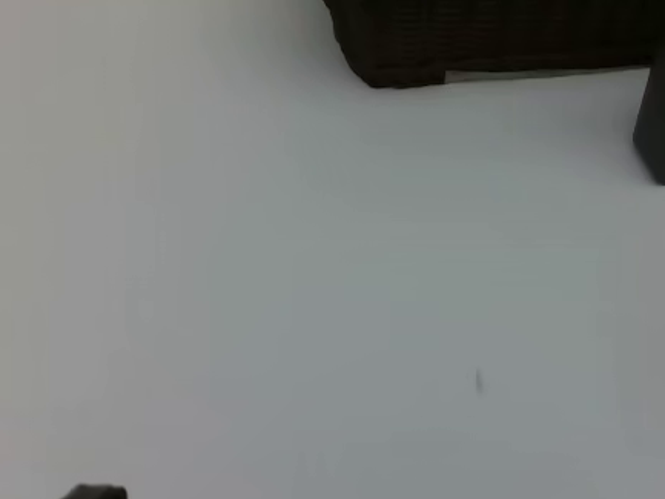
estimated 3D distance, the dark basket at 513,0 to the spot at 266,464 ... 277 mm
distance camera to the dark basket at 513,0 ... 503 mm
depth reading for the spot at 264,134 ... 545 mm
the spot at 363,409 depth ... 424 mm
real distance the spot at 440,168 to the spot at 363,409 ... 160 mm
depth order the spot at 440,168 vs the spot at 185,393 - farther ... The spot at 440,168
